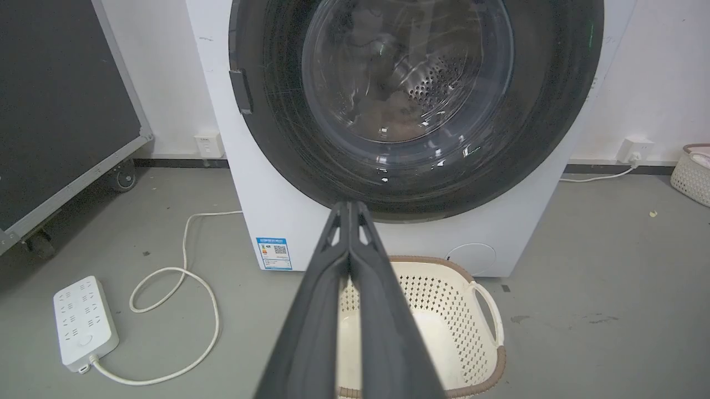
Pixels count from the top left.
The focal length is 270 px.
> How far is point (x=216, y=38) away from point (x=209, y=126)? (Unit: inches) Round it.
31
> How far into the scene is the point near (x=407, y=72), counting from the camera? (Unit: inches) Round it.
17
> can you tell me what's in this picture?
a gripper points toward a white front-loading washing machine with a dark round door, with a cream laundry basket in front of it and a white power strip on the gray floor.
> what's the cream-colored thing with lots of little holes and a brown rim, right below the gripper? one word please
basket
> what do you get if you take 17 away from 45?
45 minus 17 is 28.
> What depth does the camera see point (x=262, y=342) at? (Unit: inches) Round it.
22
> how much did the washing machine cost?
can't tell from the photo
